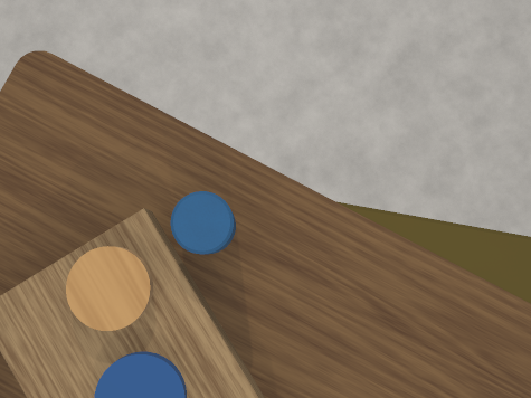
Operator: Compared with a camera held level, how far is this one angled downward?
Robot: Around 85 degrees.
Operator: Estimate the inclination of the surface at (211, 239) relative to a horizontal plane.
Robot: Around 0 degrees.
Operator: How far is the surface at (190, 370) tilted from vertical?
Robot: Around 90 degrees.
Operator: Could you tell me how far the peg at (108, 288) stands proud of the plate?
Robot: Around 1.0 cm.
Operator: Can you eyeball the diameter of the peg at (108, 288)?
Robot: Around 4.0 cm.
